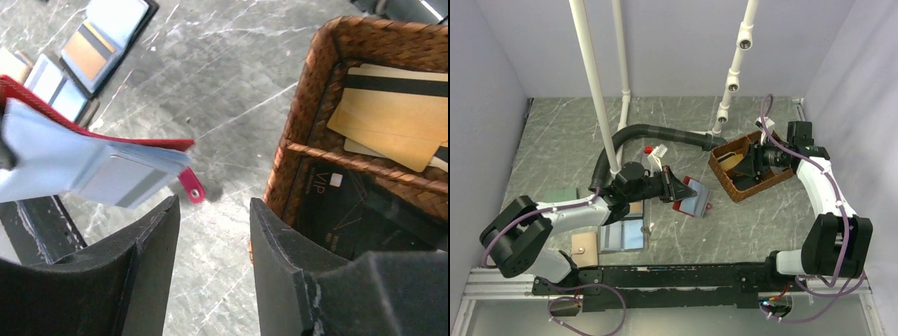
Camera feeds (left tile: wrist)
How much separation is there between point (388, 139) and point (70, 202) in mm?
404

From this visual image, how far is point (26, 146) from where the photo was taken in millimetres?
207

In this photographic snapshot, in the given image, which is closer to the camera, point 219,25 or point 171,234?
point 171,234

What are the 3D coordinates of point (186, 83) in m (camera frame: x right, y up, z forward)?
(-0.044, 0.100, 0.358)

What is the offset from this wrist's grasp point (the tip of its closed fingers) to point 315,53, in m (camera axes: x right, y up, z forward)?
(0.070, 0.099, 0.066)

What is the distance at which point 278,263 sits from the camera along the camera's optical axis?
0.239 ft

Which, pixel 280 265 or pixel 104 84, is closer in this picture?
pixel 280 265

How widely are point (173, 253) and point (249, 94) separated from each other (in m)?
0.227

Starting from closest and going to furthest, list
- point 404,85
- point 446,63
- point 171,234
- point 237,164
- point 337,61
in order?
point 171,234
point 446,63
point 404,85
point 337,61
point 237,164

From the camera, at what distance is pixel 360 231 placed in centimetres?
25.9

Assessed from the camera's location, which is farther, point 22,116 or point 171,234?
point 22,116

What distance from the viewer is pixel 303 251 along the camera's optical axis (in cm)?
8.1

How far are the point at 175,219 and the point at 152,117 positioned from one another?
0.268m

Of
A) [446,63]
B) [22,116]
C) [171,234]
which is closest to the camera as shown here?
[171,234]

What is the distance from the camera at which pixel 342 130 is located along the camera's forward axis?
0.270 m

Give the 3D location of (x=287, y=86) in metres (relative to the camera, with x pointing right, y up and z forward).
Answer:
(0.063, 0.082, 0.304)

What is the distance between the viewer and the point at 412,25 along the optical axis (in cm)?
18.9

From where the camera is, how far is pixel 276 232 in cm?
9.7

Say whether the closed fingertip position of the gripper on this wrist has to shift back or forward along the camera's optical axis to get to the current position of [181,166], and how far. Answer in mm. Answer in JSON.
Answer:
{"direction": "forward", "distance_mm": 106}

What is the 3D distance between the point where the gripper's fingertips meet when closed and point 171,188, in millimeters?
215

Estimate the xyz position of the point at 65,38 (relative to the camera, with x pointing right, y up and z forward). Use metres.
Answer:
(-0.246, 0.200, 0.467)

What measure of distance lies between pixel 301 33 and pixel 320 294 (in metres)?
0.304

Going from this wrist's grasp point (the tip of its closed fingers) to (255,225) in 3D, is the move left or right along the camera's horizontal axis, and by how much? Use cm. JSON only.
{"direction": "right", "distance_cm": 1.7}

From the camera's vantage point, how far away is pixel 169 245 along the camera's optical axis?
0.119 metres

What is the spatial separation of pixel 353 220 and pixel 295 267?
21.9cm

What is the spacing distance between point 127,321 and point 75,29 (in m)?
0.503

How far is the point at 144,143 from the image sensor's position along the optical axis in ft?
0.774
